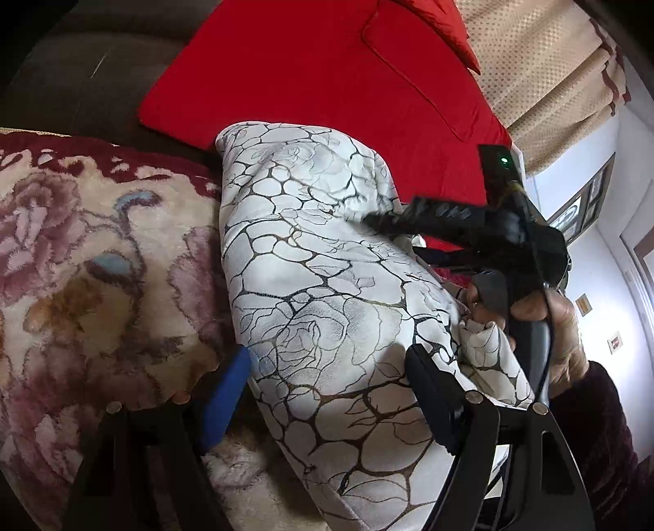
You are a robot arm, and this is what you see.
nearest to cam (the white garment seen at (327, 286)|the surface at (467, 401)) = surface at (467, 401)
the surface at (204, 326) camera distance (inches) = 5.9
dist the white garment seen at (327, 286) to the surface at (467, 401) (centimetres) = 8.4
